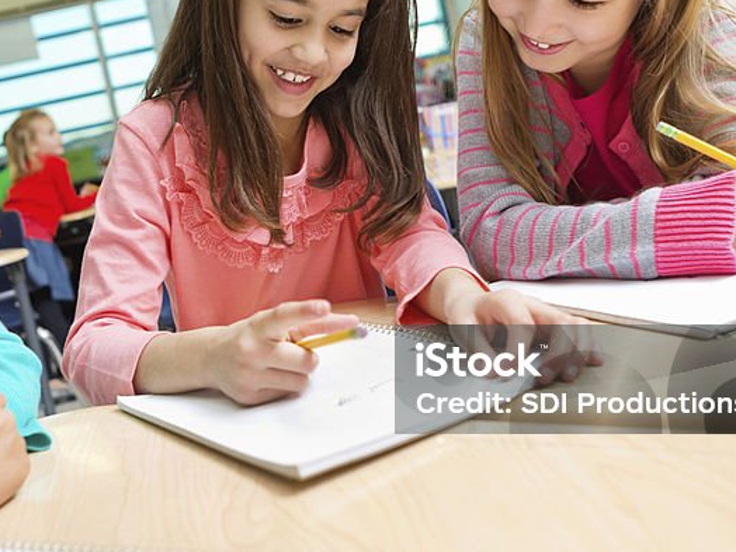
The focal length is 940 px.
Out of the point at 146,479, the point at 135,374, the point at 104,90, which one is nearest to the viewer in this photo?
the point at 146,479

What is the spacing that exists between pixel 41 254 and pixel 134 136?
117 inches

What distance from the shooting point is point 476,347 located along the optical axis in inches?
33.2

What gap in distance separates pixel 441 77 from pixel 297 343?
382 centimetres

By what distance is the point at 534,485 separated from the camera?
0.57 metres

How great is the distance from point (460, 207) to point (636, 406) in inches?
26.7

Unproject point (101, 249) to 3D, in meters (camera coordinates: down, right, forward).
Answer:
(-0.03, -0.31, 1.08)

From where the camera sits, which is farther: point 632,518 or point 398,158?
point 398,158

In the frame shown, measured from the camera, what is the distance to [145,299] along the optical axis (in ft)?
3.46

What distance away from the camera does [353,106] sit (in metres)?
1.24

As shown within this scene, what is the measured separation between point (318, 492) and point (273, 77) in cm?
68

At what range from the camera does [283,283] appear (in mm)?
1276

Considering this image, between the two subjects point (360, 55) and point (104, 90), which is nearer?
point (360, 55)

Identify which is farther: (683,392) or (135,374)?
(135,374)

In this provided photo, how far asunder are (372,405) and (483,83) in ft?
2.37

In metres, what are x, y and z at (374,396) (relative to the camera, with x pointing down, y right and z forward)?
(0.09, 0.00, 0.73)

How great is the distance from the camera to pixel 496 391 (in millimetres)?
721

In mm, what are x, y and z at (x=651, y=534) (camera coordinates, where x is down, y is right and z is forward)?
(129, 140, 502)

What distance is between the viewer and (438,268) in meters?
1.04

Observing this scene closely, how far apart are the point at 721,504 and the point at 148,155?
32.1 inches

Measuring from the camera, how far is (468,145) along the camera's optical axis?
1.32m

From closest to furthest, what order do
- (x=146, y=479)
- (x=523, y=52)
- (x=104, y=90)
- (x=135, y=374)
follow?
(x=146, y=479)
(x=135, y=374)
(x=523, y=52)
(x=104, y=90)

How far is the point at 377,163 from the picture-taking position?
124cm
